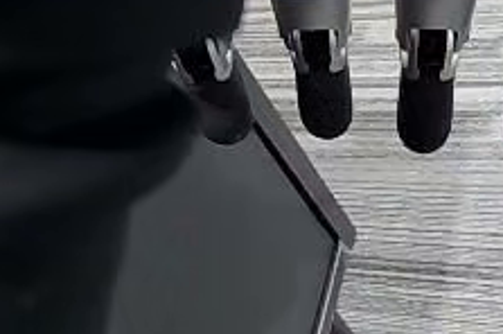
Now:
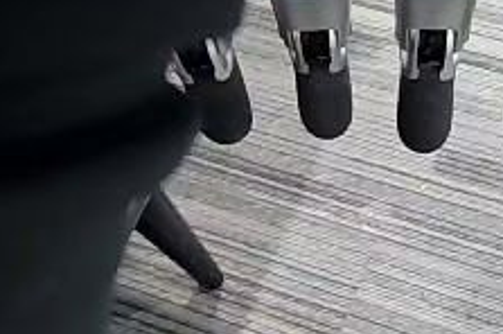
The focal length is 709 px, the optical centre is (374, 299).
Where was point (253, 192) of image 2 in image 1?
[396, 289]
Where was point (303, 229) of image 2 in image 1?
[455, 314]
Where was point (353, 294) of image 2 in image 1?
out of view
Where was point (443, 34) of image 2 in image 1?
on the gripper
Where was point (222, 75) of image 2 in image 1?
on the gripper
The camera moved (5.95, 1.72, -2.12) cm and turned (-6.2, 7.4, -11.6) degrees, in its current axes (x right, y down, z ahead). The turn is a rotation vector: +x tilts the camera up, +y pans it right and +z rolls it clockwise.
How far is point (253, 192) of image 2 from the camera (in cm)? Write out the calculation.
In image 1: (396, 289)
Lens distortion: small
Without the rotation = (396, 289) rotated by (6.2, -7.4, 11.6) degrees = (314, 207)
Disparity in x = 314 - 253 = 61 px
Pixels from centre = 314 - 374 = -60 px
Depth = (focal length × move right - pixels from centre × move ahead) / disparity = (709 × 5.95 - (-60) × (-2.12)) / 61 = (4218.55 - 127.2) / 61 = 4091.35 / 61 = 67.1 cm
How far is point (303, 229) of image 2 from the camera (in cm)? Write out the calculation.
In image 1: (455, 314)
Lens distortion: small
Without the rotation = (455, 314) rotated by (6.2, -7.4, 11.6) degrees = (367, 244)
Disparity in x = 367 - 303 = 64 px
Pixels from centre = 367 - 374 = -7 px
Depth = (focal length × move right - pixels from centre × move ahead) / disparity = (709 × 5.95 - (-7) × (-2.12)) / 64 = (4218.55 - 14.84) / 64 = 4203.71 / 64 = 65.7 cm
